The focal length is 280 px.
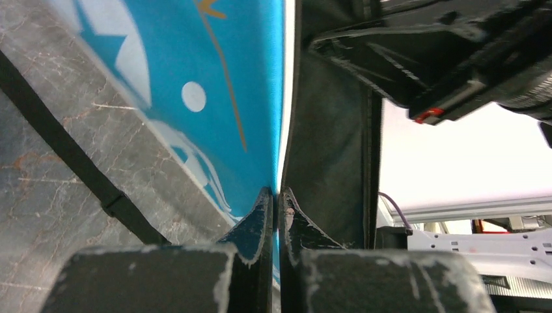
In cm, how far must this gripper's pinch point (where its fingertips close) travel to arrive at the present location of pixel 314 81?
9.9

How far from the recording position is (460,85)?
0.15m

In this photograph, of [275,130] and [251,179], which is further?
[251,179]

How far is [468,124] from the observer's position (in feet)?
2.01

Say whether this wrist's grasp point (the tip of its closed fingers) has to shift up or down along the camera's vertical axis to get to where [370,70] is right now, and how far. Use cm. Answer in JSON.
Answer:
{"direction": "up", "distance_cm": 7.7}

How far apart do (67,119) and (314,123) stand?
0.22 metres

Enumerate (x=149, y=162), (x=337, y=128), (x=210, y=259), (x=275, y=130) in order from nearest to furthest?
(x=210, y=259), (x=275, y=130), (x=337, y=128), (x=149, y=162)

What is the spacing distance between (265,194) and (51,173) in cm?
21.5

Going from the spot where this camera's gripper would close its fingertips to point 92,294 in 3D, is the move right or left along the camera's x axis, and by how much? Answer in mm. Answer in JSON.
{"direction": "left", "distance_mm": 19}

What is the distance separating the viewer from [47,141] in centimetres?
23.7

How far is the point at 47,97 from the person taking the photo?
24.3 cm

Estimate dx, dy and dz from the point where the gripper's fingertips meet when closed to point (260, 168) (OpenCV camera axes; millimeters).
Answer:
(-8, -13, -16)

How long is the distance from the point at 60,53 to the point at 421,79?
0.31 meters

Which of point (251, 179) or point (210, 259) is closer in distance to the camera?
point (210, 259)

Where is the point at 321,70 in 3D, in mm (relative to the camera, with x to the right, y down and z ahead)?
(29, -63, 204)

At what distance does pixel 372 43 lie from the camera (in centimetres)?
17.0

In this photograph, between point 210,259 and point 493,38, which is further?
point 493,38

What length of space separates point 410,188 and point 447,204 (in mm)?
113

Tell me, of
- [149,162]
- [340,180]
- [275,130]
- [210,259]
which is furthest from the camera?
[149,162]

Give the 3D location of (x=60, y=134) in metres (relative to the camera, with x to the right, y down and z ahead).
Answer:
(-0.193, -0.021, 0.244)

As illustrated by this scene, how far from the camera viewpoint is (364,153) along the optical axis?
0.799 feet

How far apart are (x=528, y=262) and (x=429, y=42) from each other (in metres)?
0.38

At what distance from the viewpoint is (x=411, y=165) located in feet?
2.42

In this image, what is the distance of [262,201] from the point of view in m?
0.12

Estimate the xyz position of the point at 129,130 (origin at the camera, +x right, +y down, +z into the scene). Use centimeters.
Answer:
(-15.8, -2.9, 29.3)

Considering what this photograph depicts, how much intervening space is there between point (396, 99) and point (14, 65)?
0.30m

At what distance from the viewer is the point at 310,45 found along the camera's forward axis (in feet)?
0.61
